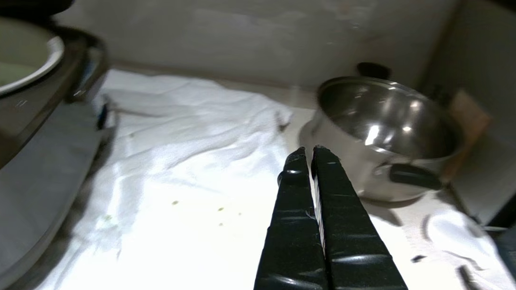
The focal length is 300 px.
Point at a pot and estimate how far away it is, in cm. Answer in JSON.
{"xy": [392, 136], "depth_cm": 59.0}
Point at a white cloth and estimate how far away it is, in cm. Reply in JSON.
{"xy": [147, 266], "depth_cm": 34.1}
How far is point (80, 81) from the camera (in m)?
0.337
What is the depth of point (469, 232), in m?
0.505
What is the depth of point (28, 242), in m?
0.266
